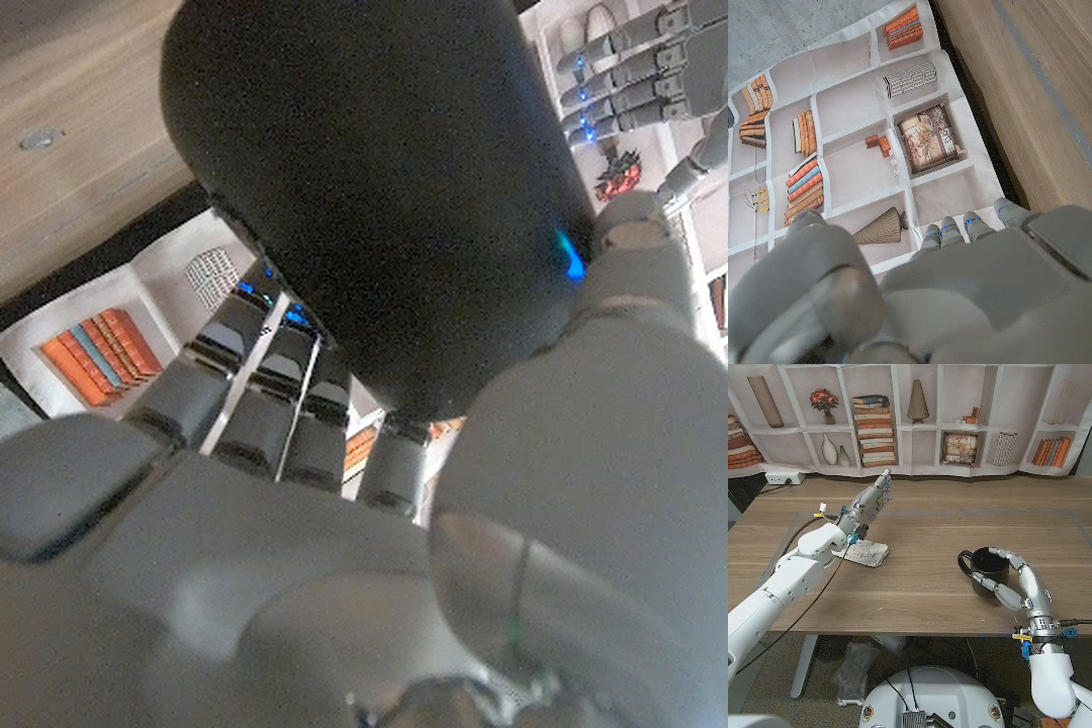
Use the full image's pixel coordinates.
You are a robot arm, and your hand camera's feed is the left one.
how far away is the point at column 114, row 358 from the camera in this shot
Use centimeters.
Looks like 69.1cm.
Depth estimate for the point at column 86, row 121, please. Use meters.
0.265m from the camera.
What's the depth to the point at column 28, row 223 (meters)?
Somewhere near 0.379m.
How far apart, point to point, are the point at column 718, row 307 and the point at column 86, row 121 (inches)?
Looks like 42.0in.
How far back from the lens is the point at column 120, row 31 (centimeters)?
I'd estimate 20.2cm.
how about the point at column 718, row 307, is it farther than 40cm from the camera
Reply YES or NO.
YES
